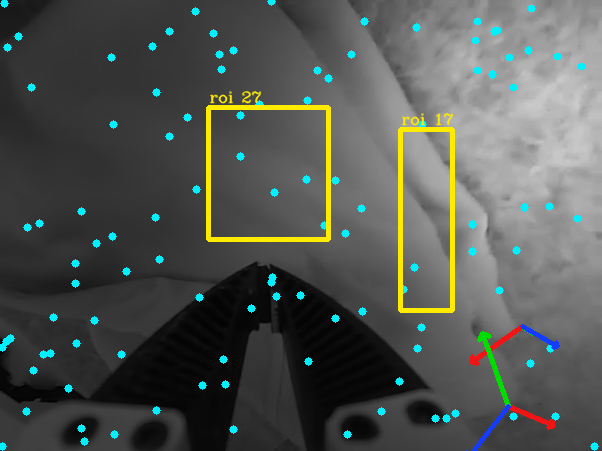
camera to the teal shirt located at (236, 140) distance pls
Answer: Around 0.131 meters.
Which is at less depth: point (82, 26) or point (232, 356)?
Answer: Going with point (232, 356).
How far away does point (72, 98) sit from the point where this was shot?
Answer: The camera is 0.132 meters from point (72, 98).
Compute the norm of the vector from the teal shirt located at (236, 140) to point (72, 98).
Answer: About 0.052 meters apart.
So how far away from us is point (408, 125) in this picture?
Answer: Somewhere near 0.121 meters.
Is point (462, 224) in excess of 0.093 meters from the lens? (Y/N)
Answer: Y
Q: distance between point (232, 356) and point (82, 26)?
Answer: They're about 0.100 meters apart.
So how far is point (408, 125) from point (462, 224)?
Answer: Looks like 0.035 meters.
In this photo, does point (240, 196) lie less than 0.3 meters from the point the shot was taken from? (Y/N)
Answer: Y
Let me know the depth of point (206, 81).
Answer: Depth: 0.124 meters.
